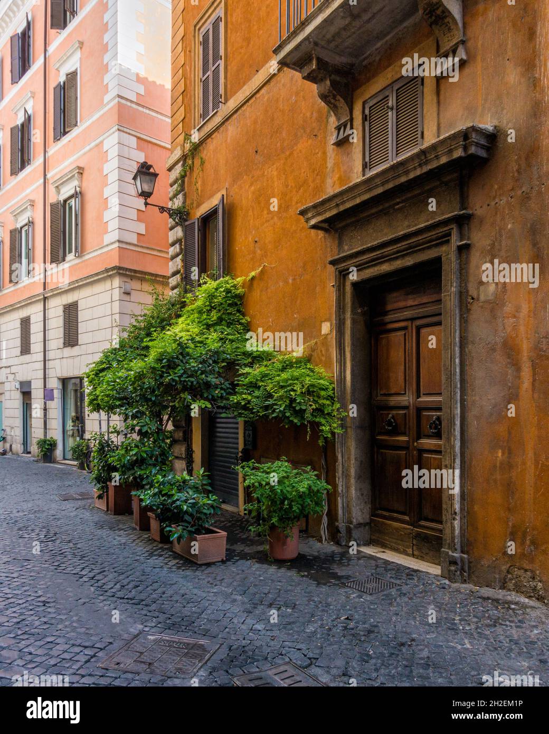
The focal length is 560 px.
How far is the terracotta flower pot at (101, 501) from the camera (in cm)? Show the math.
Opposite edges: (93, 489), (107, 511)
Real span ≈ 46.5 cm
Apparent span = √((107 − 93)² + (511 − 489)²) = 26 px
Depth = focal length × real span ÷ apparent span = 560 × 46.5 ÷ 26 = 1001.5 cm
